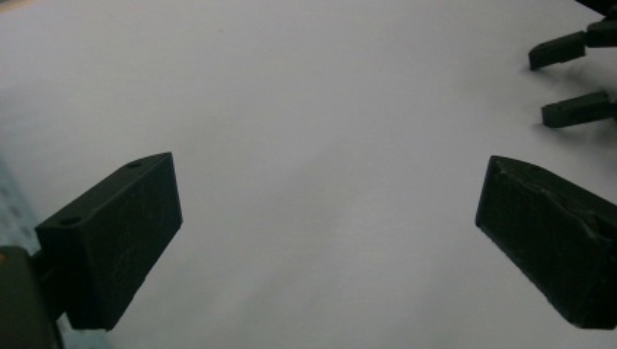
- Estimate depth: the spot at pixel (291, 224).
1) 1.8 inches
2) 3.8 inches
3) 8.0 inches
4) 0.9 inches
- 3
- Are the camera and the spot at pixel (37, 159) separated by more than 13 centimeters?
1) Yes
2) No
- 1
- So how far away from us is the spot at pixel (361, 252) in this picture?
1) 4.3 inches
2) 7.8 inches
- 2
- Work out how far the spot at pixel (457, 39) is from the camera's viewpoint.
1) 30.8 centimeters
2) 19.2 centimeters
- 1
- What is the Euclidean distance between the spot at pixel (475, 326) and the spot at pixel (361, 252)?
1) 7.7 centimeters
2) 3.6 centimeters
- 1
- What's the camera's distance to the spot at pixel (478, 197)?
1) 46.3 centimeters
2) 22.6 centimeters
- 2
